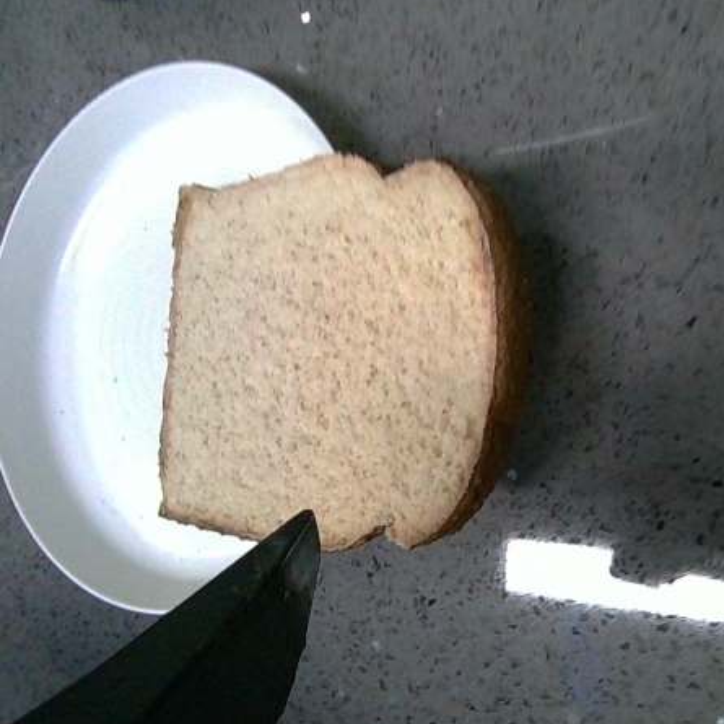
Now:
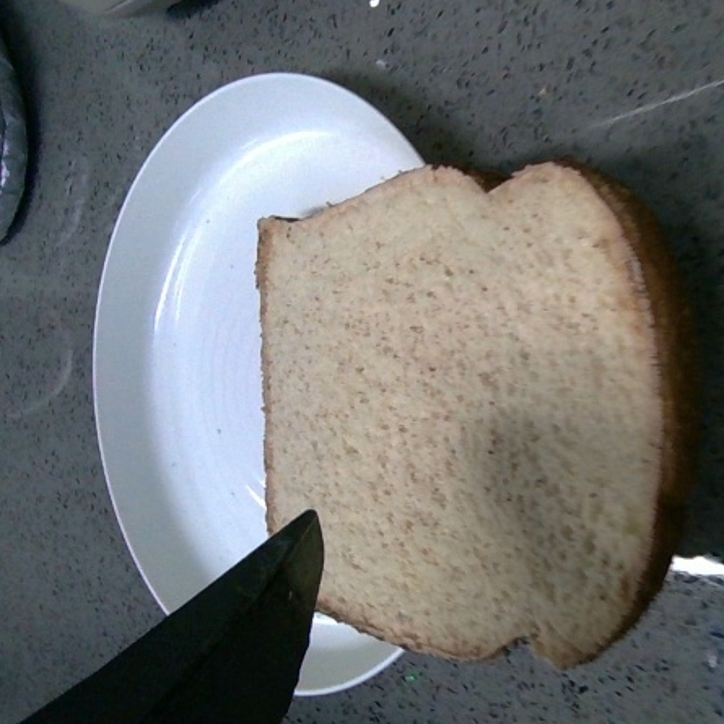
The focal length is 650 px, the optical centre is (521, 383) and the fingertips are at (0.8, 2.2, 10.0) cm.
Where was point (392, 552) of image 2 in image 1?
[278, 469]
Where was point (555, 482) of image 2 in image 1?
[416, 403]
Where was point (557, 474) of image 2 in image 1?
[418, 397]
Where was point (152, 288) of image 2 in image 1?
[59, 243]
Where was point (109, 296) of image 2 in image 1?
[13, 246]
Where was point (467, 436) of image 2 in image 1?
[351, 370]
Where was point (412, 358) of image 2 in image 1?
[311, 308]
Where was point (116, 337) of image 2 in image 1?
[15, 285]
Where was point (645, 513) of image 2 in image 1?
[480, 423]
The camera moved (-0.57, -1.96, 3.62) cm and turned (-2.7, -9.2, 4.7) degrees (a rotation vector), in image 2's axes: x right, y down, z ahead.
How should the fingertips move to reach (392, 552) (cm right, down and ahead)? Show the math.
In image 1: (278, 469)
Lens distortion: small
Corrected for the turn = (278, 469) rotated by (2.7, 9.2, -4.7) degrees = (398, 449)
Disparity in y = 449 - 552 = -103 px
Pixels from centre = 449 - 383 = 66 px
Depth = (focal length * move down - pixels from centre * move ahead) / disparity = (650 * (-1.96) - 66 * 3.62) / (-103) = (-1274 - 238.92) / (-103) = -1512.92 / (-103) = 14.7 cm
Right of the camera = (x - centre x) * depth / focal length = (392 - 521) * 14.7 / 650 = -2.9 cm
Down from the camera = (y - centre y) * depth / focal length = (552 - 383) * 14.7 / 650 = 3.8 cm
Offset = (right, down, depth) - fingertips = (-2.9, 3.8, 14.7) - (0.8, 2.2, 10.0) = (-3.7, 1.6, 4.7) cm
Between the fingers? no
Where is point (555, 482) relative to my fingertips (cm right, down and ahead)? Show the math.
In image 1: (416, 403)
Lens distortion: small
Corrected for the turn = (416, 403) rotated by (2.7, 9.2, -4.7) degrees = (522, 376)
Disparity in y = 376 - 482 = -106 px
Pixels from centre = 376 - 383 = -7 px
Depth = (focal length * move down - pixels from centre * move ahead) / disparity = (650 * (-1.96) - (-7) * 3.62) / (-106) = (-1274 - (-25.34)) / (-106) = -1248.66 / (-106) = 11.8 cm
Right of the camera = (x - centre x) * depth / focal length = (555 - 521) * 11.8 / 650 = 0.6 cm
Down from the camera = (y - centre y) * depth / focal length = (482 - 383) * 11.8 / 650 = 1.8 cm
Offset = (right, down, depth) - fingertips = (0.6, 1.8, 11.8) - (0.8, 2.2, 10.0) = (-0.2, -0.4, 1.8) cm
Between the fingers? no
